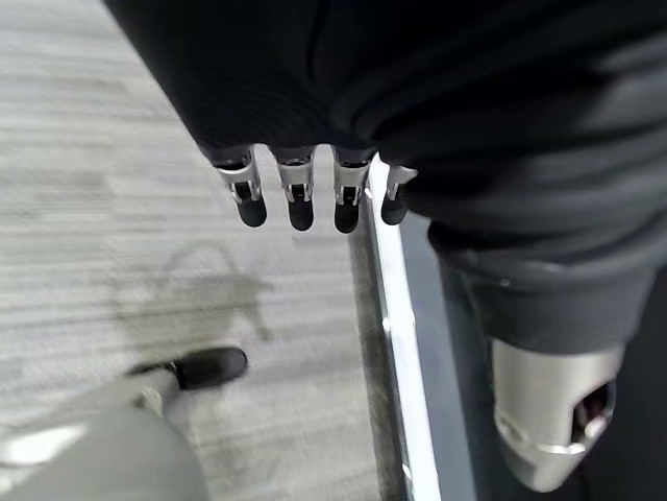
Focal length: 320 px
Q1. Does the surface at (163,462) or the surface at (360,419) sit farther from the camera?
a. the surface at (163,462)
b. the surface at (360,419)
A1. b

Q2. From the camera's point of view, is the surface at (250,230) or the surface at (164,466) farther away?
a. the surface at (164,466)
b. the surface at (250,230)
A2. b

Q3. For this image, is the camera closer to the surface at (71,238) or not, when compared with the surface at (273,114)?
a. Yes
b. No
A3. b

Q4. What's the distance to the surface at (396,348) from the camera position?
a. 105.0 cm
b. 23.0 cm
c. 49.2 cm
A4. c

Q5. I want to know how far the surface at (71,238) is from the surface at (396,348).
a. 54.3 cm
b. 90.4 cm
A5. a

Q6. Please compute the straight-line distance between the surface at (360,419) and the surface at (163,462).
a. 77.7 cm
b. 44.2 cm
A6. b

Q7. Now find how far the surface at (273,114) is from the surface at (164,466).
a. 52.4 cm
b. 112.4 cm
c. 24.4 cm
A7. c

